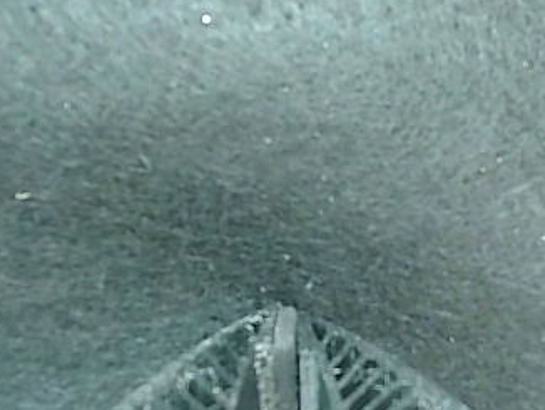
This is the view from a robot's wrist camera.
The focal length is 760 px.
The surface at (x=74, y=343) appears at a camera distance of 13 cm.
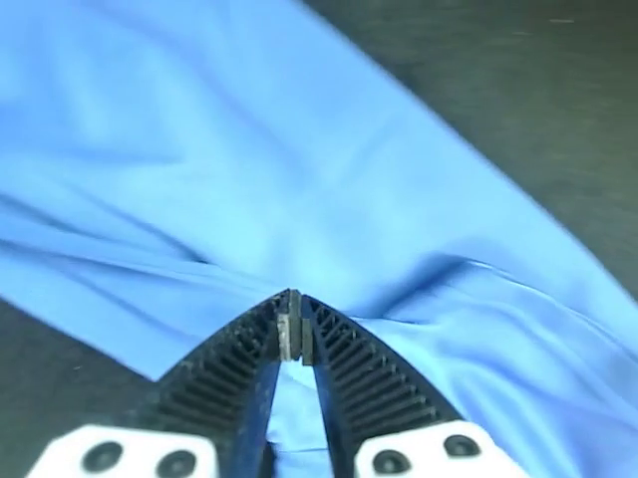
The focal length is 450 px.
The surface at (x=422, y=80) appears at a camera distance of 17 cm.
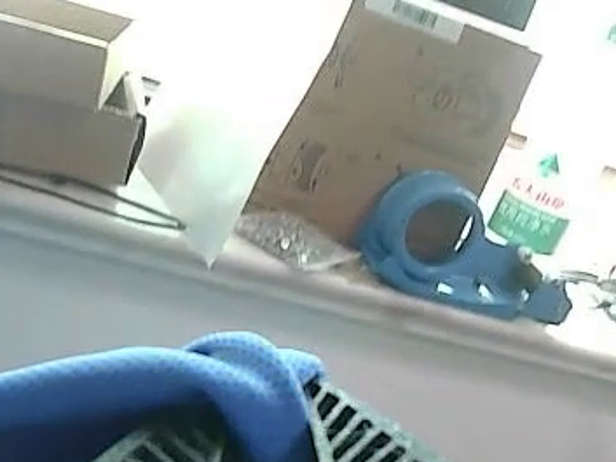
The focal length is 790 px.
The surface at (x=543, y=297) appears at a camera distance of 64 cm.
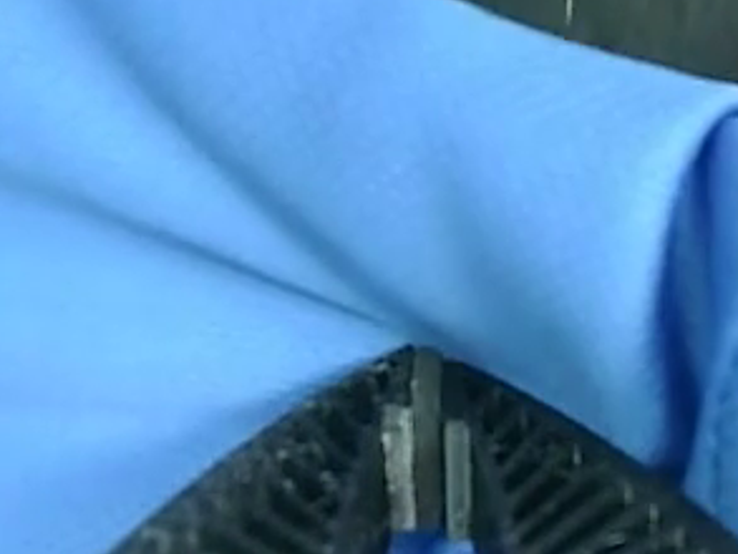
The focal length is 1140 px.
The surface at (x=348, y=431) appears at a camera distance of 12 cm.
